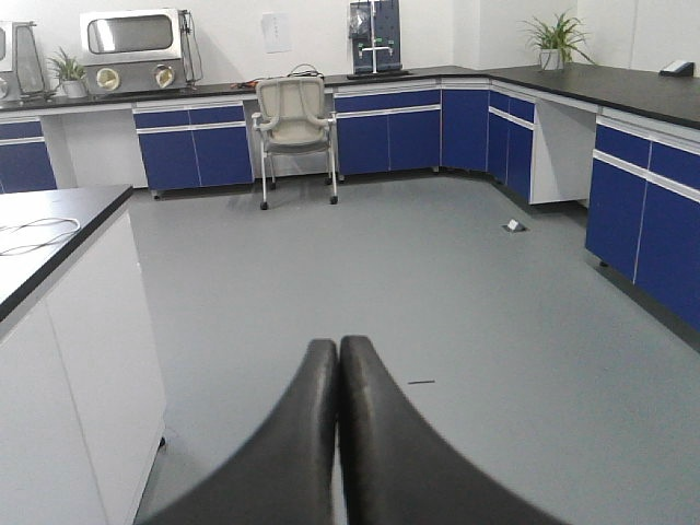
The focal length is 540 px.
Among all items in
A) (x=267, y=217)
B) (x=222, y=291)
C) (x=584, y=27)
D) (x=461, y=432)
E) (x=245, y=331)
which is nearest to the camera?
(x=461, y=432)

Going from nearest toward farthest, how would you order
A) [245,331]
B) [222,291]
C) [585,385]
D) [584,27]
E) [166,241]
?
1. [585,385]
2. [245,331]
3. [222,291]
4. [166,241]
5. [584,27]

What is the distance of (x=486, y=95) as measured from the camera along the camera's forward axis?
12.298 ft

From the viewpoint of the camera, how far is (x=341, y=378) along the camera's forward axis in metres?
0.098

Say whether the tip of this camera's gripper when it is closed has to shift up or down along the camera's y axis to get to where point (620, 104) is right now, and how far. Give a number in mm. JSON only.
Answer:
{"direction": "up", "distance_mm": 552}

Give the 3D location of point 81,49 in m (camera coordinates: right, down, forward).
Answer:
(-1.995, -1.463, 4.215)

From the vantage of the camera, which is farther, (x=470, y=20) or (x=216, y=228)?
(x=470, y=20)

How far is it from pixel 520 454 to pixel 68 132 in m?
3.991

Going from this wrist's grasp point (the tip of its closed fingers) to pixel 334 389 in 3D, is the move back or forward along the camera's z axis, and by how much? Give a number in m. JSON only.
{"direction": "back", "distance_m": 0.028}

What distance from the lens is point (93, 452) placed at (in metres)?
1.080

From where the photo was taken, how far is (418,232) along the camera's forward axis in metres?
3.114

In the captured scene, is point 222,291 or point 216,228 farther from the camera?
point 216,228

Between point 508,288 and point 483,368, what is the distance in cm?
63.3

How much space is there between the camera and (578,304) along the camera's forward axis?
220.1 cm

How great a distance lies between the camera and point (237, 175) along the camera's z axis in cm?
413.0

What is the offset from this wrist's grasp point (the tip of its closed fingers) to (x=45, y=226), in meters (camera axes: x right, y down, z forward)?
(-0.585, -0.051, 0.962)

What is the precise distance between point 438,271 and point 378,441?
2562 mm

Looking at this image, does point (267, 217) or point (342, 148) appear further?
point (342, 148)

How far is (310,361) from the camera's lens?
10.2cm

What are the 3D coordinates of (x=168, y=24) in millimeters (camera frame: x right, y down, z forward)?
(-1226, -1547, 3928)

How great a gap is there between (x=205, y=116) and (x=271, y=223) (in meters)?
1.099

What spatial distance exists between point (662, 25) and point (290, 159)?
8.796ft

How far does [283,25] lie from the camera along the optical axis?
4426mm

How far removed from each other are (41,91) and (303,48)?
6.826 feet

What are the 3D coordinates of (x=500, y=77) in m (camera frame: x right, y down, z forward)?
(1.056, -1.045, 3.518)

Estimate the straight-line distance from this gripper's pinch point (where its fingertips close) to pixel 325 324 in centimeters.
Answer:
209.5

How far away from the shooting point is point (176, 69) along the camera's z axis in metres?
3.974
